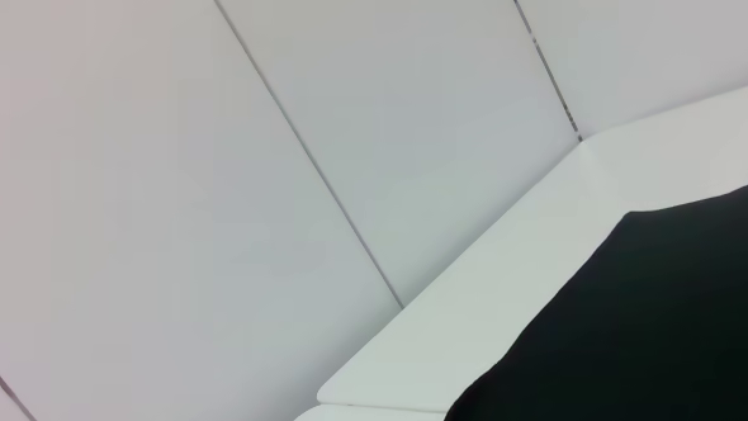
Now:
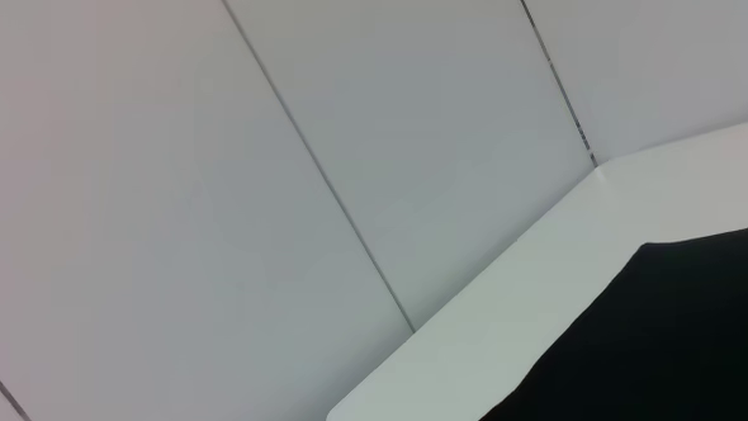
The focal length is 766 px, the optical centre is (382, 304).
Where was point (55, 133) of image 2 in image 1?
[37, 114]
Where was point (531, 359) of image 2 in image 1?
[518, 329]
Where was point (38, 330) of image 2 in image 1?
[26, 311]
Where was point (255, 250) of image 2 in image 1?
[241, 229]
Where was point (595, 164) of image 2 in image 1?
[580, 139]
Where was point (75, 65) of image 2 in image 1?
[55, 45]
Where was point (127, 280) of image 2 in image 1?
[113, 261]
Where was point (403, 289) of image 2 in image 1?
[391, 267]
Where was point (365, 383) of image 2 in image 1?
[355, 360]
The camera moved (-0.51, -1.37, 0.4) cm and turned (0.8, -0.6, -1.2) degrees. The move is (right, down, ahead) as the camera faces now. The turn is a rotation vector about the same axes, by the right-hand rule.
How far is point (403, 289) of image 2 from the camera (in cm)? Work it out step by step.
Match in image 1: (391, 267)
Lens distortion: small
With the camera's turn undone = (391, 267) rotated by (-0.8, 0.6, 1.2) degrees = (400, 278)
Disparity in y = 278 − 289 = -11 px
Pixels from centre = 278 − 304 = -26 px
Depth = (focal length × move down − pixels from centre × move ahead) ÷ disparity = (766 × (-1.37) − (-26) × 0.4) ÷ (-11) = (-1049.42 − (-10.4)) ÷ (-11) = -1039.02 ÷ (-11) = 94.5 cm
